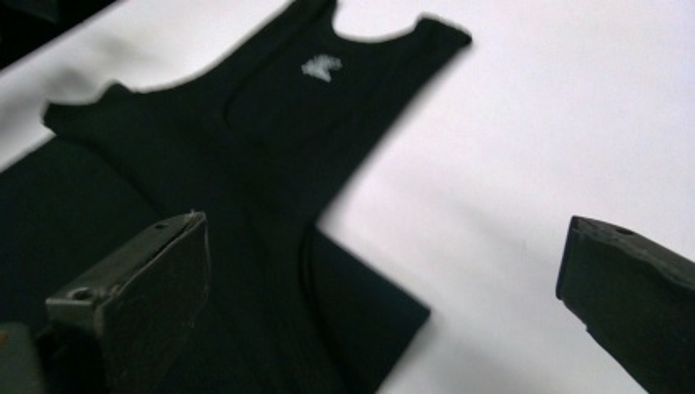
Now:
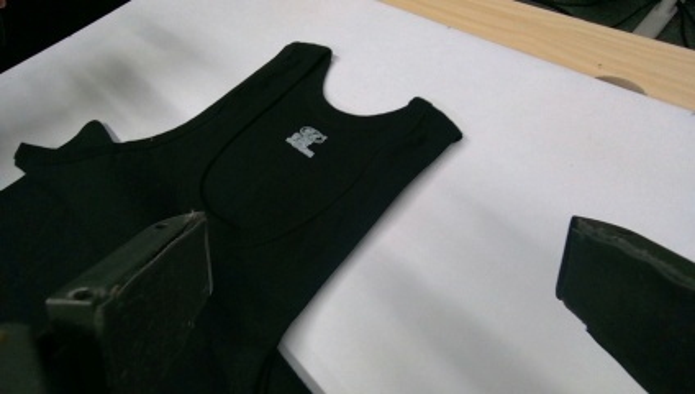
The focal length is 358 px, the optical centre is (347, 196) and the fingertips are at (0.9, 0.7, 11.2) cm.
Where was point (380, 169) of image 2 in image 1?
[394, 75]
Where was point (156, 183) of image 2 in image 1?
[181, 119]
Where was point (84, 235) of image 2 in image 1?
[116, 170]
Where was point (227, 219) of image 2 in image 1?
[252, 138]
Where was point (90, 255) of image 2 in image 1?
[124, 184]
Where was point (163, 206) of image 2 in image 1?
[192, 135]
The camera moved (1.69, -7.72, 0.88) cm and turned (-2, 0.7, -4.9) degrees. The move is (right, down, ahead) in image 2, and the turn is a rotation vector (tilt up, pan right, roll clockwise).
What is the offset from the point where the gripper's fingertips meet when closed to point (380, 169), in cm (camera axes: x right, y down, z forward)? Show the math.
Match in image 1: (394, 75)
Lens distortion: small
Without the rotation = (394, 75) rotated by (2, -0.7, 4.9) degrees = (401, 65)
Parallax in y = 65 − 169 = -104 px
Pixels from centre = 65 − 196 = -131 px
Depth = (focal length × move down − pixels from centre × move ahead) ÷ parallax = (358 × (-7.72) − (-131) × 0.88) ÷ (-104) = (-2763.76 − (-115.28)) ÷ (-104) = -2648.48 ÷ (-104) = 25.5 cm
Right of the camera = (x − centre x) × depth ÷ focal length = (380 − 347) × 25.5 ÷ 358 = 2.4 cm
Down from the camera = (y − centre y) × depth ÷ focal length = (169 − 196) × 25.5 ÷ 358 = -1.9 cm
Offset = (right, down, depth) − fingertips = (2.4, -1.9, 25.5) − (0.9, 0.7, 11.2) = (1.5, -2.6, 14.3) cm
Between the fingers? no
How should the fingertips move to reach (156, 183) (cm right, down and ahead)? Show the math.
Match in image 1: (181, 119)
Lens distortion: small
Without the rotation = (181, 119) rotated by (2, -0.7, 4.9) degrees = (182, 91)
Parallax in y = 91 − 183 = -92 px
Pixels from centre = 91 − 196 = -105 px
Depth = (focal length × move down − pixels from centre × move ahead) ÷ parallax = (358 × (-7.72) − (-105) × 0.88) ÷ (-92) = (-2763.76 − (-92.4)) ÷ (-92) = -2671.36 ÷ (-92) = 29.0 cm
Right of the camera = (x − centre x) × depth ÷ focal length = (156 − 347) × 29.0 ÷ 358 = -15.5 cm
Down from the camera = (y − centre y) × depth ÷ focal length = (183 − 196) × 29.0 ÷ 358 = -1.1 cm
Offset = (right, down, depth) − fingertips = (-15.5, -1.1, 29.0) − (0.9, 0.7, 11.2) = (-16.4, -1.8, 17.8) cm
Between the fingers? no
